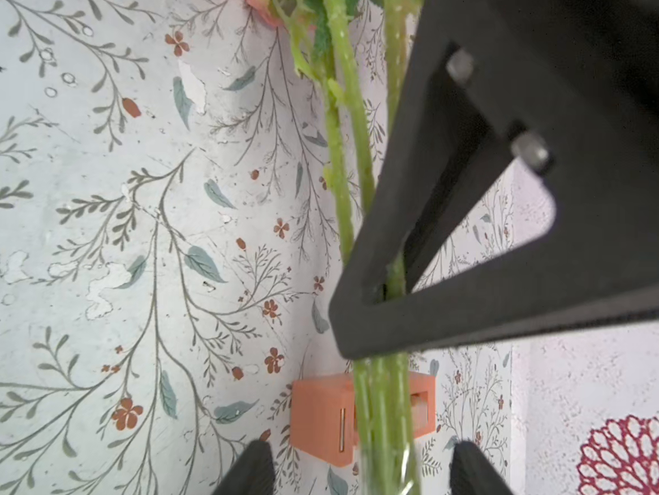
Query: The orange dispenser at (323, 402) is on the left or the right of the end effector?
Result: Left.
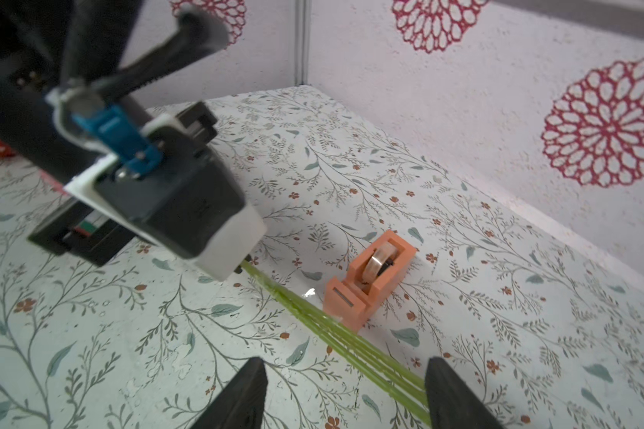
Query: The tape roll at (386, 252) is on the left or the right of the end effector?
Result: Right.
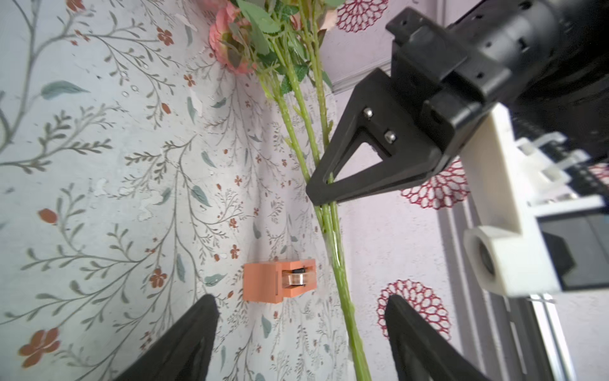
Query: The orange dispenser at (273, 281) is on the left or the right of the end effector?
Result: Left.
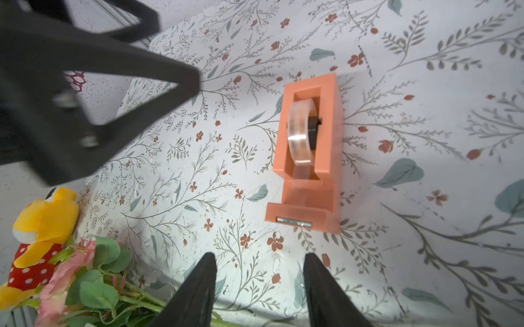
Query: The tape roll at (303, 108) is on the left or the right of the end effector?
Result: Right.
